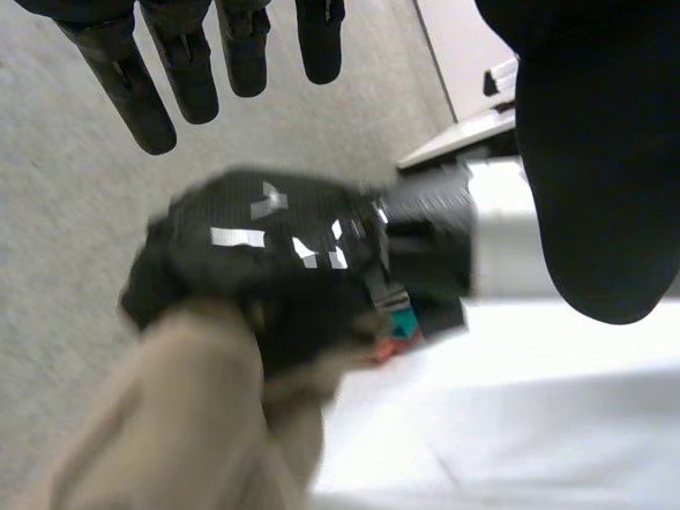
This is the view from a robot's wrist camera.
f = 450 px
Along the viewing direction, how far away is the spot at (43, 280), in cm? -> 62.8 centimetres.
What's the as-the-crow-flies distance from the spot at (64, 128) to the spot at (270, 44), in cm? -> 70.4 centimetres.
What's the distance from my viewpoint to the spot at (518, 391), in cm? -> 45.8 centimetres.
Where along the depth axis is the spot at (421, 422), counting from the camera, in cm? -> 47.0 centimetres.
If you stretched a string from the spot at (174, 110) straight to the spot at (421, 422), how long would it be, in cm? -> 75.8 centimetres.
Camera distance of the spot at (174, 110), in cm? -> 90.1 centimetres.
